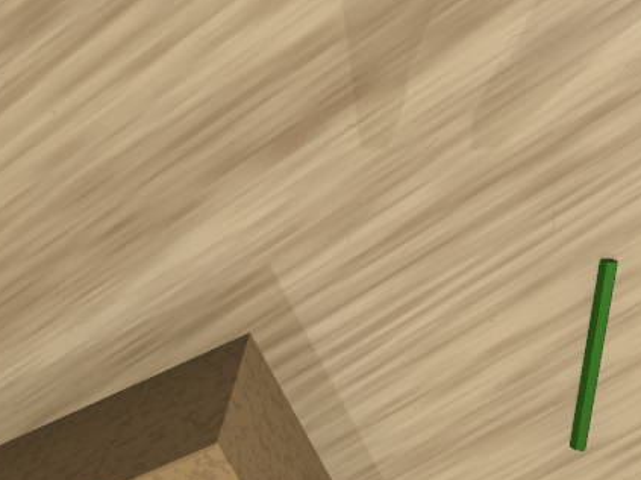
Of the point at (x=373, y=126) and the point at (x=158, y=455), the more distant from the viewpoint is the point at (x=373, y=126).
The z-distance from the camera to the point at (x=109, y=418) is 233 mm.
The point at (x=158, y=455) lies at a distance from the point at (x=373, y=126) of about 117 mm.
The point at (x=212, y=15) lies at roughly 221 mm from the camera.
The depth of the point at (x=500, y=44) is 221 mm.
